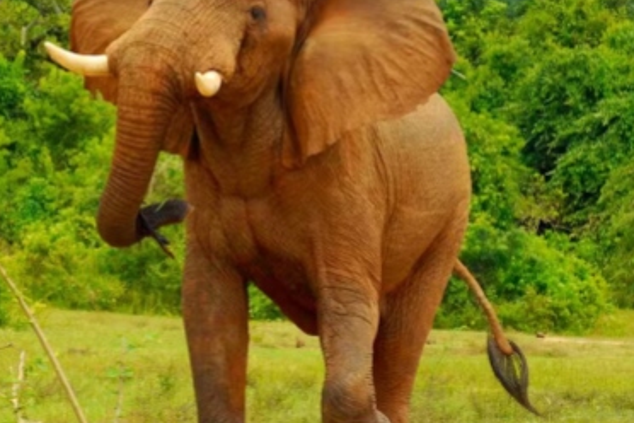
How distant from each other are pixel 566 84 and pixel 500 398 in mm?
35227

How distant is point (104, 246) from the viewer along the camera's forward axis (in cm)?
4348

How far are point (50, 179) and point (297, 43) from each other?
33459mm

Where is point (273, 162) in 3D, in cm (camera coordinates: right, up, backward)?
(-17, 19, -1600)

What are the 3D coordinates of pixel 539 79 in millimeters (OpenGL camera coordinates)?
(3436, 2041, -64494)

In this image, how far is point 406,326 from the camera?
722 inches

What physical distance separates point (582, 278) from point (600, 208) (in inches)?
553

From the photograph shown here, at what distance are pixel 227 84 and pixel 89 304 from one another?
85.3ft

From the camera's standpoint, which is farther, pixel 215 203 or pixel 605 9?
pixel 605 9

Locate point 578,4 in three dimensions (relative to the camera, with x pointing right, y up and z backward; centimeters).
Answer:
(483, 382, -7706)

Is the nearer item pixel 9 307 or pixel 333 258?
pixel 333 258

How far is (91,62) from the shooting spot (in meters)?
15.3

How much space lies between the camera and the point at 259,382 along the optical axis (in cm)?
2833

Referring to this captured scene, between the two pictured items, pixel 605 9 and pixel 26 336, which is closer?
pixel 26 336

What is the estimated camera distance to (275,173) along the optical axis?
52.6 ft

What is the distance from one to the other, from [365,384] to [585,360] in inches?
741

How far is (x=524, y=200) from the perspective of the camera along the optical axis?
5413 cm

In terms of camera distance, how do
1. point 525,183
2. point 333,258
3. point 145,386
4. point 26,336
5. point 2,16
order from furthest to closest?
point 2,16 > point 525,183 > point 26,336 > point 145,386 > point 333,258

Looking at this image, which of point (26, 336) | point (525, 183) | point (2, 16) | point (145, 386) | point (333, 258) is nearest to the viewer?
point (333, 258)

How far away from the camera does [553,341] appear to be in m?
38.7

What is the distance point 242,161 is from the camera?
15965 millimetres

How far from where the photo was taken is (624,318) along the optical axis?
4404 cm

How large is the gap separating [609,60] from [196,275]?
47.0 m
